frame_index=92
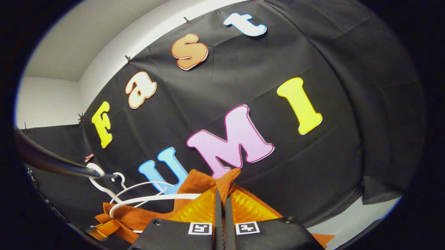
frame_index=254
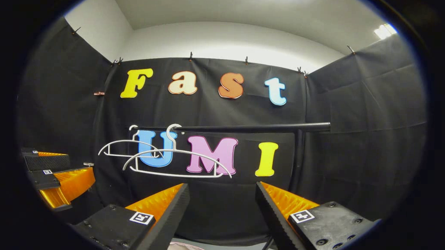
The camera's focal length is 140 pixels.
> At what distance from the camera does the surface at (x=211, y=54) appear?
140.5 cm
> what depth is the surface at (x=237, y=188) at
90.5 cm
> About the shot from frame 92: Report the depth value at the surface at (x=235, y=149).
61.6 cm
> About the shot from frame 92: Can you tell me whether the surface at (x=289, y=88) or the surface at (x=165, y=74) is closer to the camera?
the surface at (x=289, y=88)
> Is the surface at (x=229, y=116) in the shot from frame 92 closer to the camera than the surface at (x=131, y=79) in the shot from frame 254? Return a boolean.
true
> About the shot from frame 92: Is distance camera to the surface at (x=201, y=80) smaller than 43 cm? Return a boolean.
false
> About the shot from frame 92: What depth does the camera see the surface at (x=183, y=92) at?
66.9 cm
